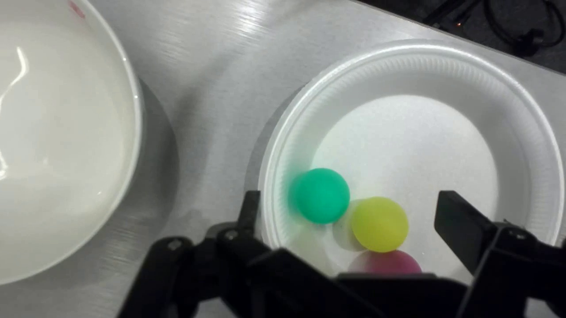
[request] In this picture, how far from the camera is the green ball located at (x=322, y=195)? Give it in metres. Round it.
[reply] 0.23 metres.
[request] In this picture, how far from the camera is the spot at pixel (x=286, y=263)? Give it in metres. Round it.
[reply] 0.09 metres.
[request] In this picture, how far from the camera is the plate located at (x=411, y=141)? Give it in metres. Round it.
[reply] 0.26 metres.
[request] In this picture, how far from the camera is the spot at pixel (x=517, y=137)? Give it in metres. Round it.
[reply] 0.24 metres.
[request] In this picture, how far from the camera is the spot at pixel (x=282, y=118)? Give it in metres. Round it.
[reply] 0.23 metres.
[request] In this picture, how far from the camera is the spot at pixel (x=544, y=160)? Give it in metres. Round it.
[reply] 0.23 metres.
